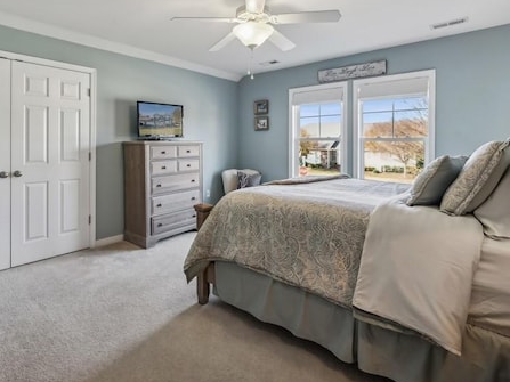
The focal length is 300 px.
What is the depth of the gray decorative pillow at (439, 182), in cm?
161.3
